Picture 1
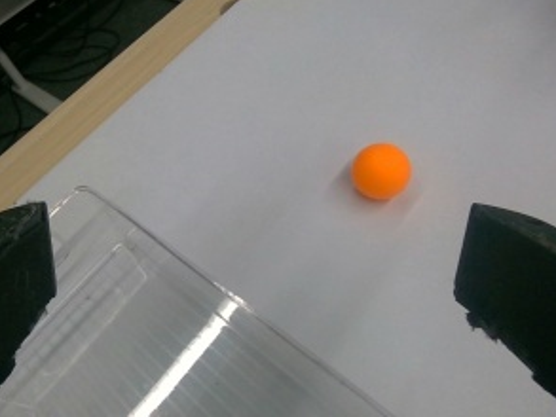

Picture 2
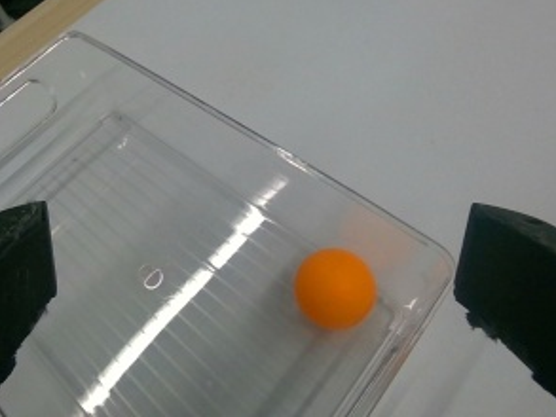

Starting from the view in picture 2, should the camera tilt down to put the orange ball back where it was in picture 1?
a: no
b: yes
b

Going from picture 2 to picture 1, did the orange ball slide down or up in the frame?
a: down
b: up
b

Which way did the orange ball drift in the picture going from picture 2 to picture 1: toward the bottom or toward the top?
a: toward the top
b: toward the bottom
a

